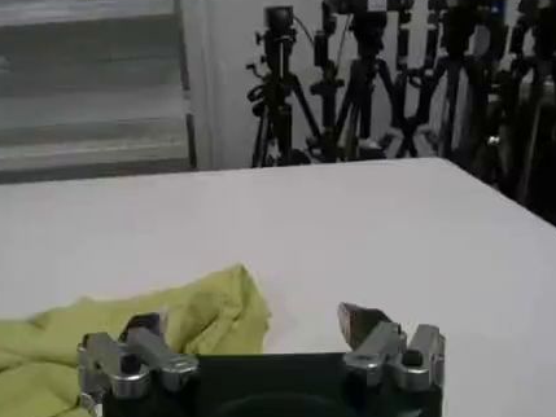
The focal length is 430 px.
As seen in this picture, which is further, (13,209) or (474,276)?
(13,209)

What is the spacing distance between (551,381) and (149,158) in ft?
3.48

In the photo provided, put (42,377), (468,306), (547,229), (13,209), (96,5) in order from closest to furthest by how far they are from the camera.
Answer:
(42,377) → (468,306) → (547,229) → (13,209) → (96,5)

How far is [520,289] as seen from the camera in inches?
15.25

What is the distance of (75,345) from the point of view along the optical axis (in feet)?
1.06

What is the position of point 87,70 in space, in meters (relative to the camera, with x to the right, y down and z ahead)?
(-0.638, -0.461, 1.408)

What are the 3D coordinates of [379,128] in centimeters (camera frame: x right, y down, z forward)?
(32.9, -26.0, 144.9)

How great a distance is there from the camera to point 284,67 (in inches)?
46.00

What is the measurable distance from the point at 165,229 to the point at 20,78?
122.1cm

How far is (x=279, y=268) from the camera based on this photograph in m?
0.43

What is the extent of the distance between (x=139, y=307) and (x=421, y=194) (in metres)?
0.41

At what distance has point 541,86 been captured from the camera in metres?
1.30

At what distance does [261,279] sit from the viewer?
41.4 centimetres

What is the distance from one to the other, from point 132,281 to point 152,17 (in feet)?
3.95

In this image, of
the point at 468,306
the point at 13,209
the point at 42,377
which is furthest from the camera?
the point at 13,209

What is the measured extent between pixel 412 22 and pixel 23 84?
4.506 ft

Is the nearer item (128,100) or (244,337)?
(244,337)

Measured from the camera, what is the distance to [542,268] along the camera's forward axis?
419mm

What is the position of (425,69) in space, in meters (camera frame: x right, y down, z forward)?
(0.470, -0.444, 1.427)

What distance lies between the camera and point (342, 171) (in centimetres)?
71.3

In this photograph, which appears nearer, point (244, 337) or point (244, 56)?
point (244, 337)

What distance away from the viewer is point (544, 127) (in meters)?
1.31

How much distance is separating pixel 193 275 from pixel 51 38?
4.285ft
